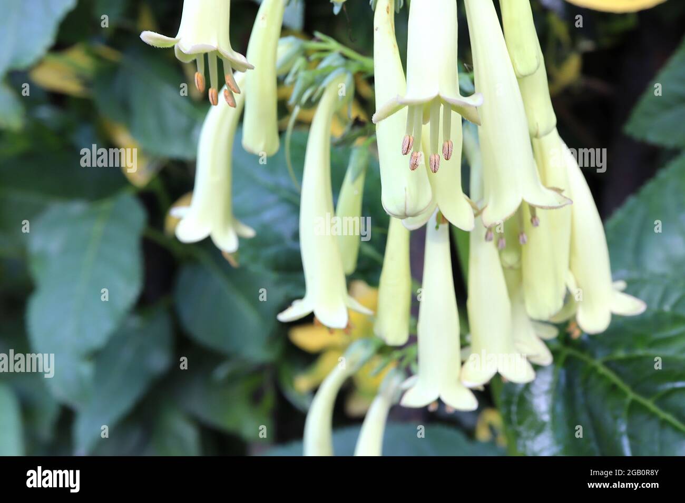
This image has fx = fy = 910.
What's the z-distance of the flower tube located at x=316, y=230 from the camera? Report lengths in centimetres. Maybe 16.8 centimeters.
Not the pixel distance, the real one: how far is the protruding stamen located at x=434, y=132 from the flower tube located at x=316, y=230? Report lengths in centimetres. roughly 3.5 centimeters
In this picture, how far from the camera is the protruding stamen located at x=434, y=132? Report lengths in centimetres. Depth: 14.2 centimeters.
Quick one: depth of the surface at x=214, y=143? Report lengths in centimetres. Looks like 17.5 centimeters.
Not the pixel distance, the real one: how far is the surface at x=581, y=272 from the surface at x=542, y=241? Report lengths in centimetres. Straight line: 1.5 centimeters.
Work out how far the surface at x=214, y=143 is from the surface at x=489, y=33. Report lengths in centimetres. 5.8 centimeters or so.
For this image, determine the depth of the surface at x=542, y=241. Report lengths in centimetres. The depth is 15.6 centimeters.
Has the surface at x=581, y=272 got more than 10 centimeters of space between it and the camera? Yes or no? yes
